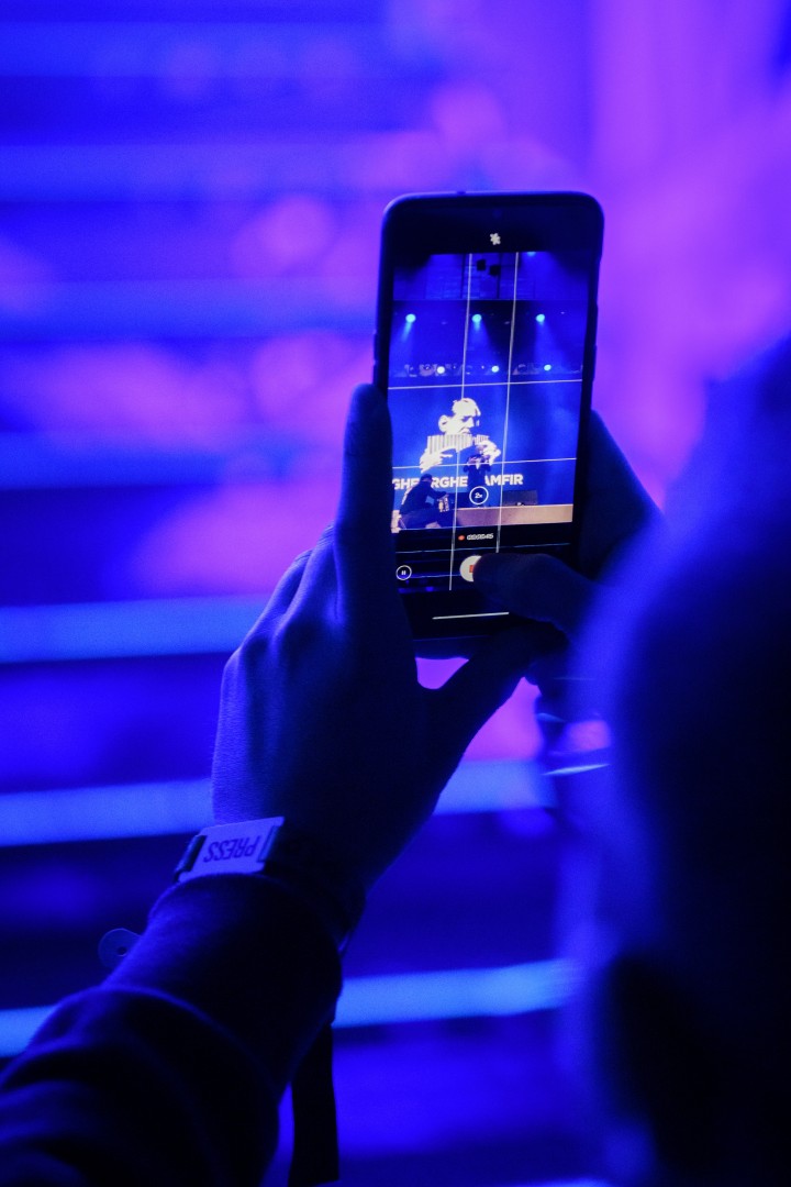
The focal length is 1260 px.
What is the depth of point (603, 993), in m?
0.32
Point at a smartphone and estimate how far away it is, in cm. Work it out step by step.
Location: (483, 386)
Endpoints: (459, 639), (502, 193)
Size in pixels = √((502 - 459)² + (639 - 193)²) = 448 px
Actual size ≈ 16.3 cm
Distance = focal length · actual size / size in pixels = 1260 · 16.3 / 448 = 45.8 cm
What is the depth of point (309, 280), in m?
0.47
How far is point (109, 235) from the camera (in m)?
0.47
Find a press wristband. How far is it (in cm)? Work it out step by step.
Location: (279, 866)
Endpoints: (198, 833), (364, 905)
Size in pixels = √((364 - 198)² + (905 - 833)²) = 181 px
Actual size ≈ 5.4 cm
Distance = focal length · actual size / size in pixels = 1260 · 5.4 / 181 = 37.6 cm
